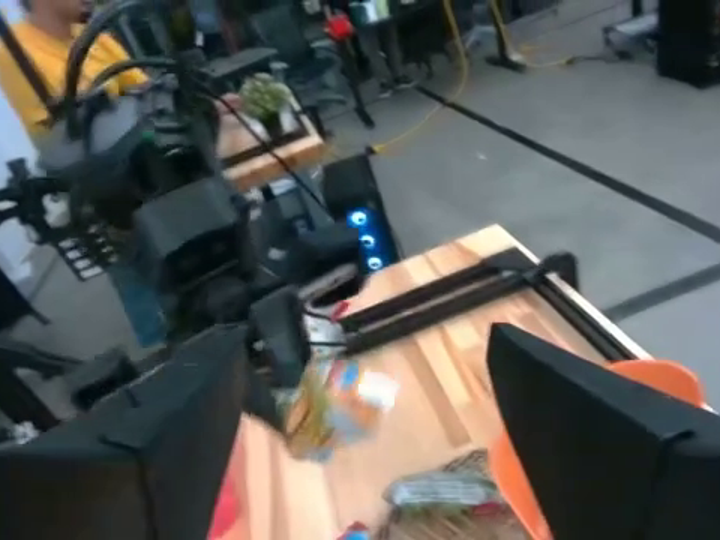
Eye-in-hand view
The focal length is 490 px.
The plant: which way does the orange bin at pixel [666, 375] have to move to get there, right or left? left
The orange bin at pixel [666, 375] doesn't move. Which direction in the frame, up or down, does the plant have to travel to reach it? down
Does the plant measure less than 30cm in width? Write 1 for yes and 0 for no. 1
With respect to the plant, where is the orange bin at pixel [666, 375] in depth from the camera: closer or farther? closer
